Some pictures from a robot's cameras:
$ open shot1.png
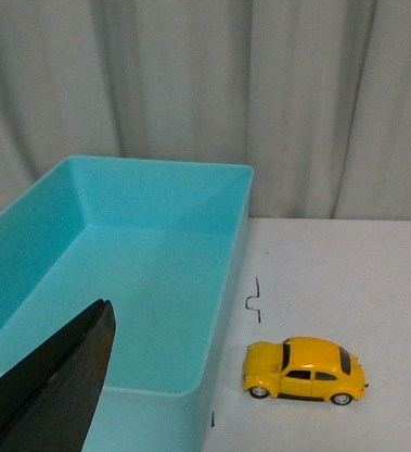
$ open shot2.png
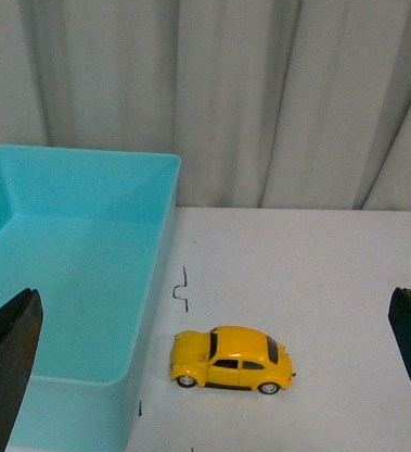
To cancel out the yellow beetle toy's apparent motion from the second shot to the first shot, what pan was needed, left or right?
right
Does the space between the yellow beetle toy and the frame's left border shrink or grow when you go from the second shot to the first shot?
grow
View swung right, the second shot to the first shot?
no
